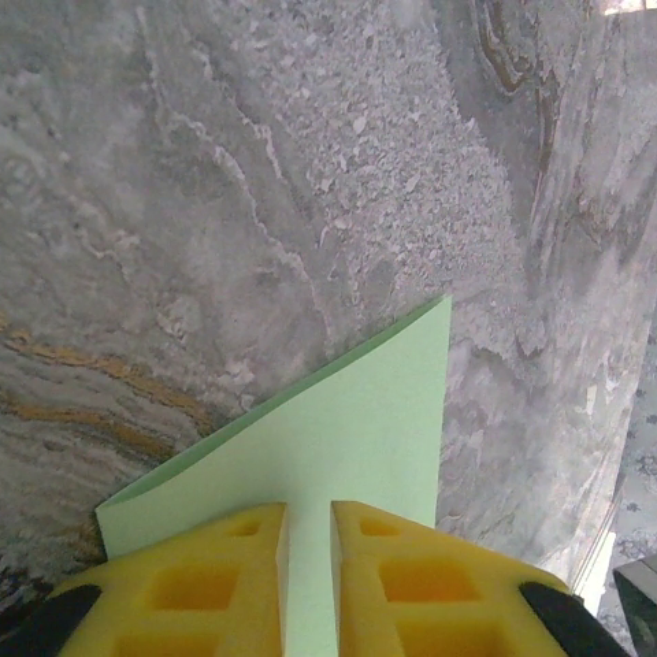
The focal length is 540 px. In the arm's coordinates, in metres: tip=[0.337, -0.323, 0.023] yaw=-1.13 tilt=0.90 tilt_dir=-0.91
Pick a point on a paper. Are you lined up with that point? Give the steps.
Paper: at (353, 431)
Where the gripper would land if lowered straight down: (271, 513)
Gap right in the image ≈ 0.024 m
Gap up in the image ≈ 0.007 m
Image right, in the arm's axes = (cos(yaw), sin(yaw)) = (cos(-1.13), sin(-1.13)) = (0.427, -0.904)
Image up, in the arm's axes = (-sin(yaw), cos(yaw)) = (0.904, 0.427)
Move = gap right × image right + gap up × image up = 0.024 × (0.427, -0.904) + 0.007 × (0.904, 0.427) = (0.017, -0.019) m
Target = tip + move = (0.337, -0.323) + (0.017, -0.019) = (0.354, -0.342) m
Length of the move = √(0.017² + (-0.019)²) = 0.025 m
Lined up (within 0.02 m)? 0.025 ≥ 0.02, so no
